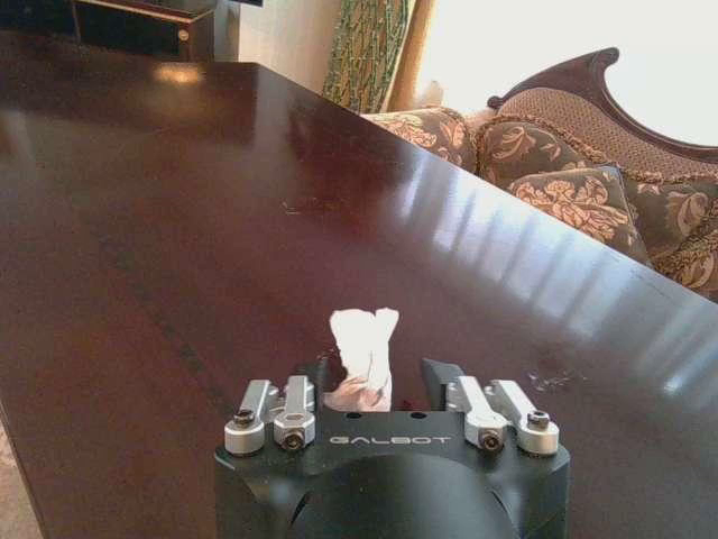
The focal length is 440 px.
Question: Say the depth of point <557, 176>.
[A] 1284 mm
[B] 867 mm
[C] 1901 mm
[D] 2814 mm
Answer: [A] 1284 mm

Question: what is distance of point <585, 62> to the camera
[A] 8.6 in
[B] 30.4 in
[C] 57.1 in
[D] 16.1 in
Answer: [C] 57.1 in

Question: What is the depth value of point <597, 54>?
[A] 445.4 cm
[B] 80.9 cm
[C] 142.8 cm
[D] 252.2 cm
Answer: [C] 142.8 cm

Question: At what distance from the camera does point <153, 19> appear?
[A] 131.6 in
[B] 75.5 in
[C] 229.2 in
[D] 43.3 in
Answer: [B] 75.5 in

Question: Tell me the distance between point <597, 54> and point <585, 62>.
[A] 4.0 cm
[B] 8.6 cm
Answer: [A] 4.0 cm

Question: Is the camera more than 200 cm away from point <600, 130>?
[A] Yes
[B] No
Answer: [B] No

